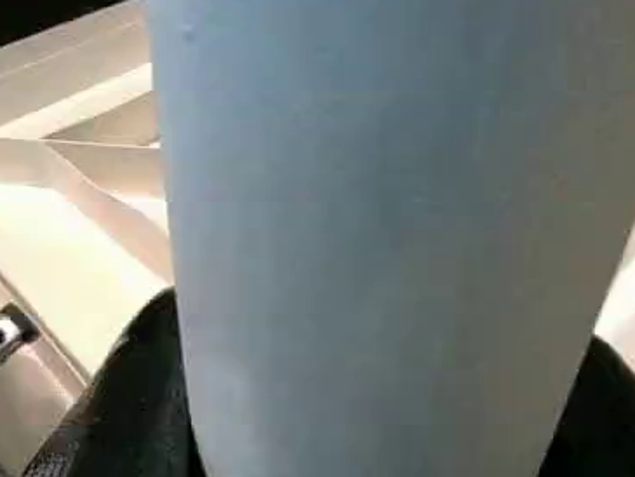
| depth of the held leg at <428, 188> | 5 centimeters. |
| distance from camera to the spot at <543, 296> | 5 centimeters. |
| distance camera to the spot at <618, 51> | 4 centimeters. |
| lens-to-spot at <326, 460> distance | 6 centimeters. |
| farther of the spot at <40, 392> and the spot at <465, 228> | The spot at <40, 392>. |
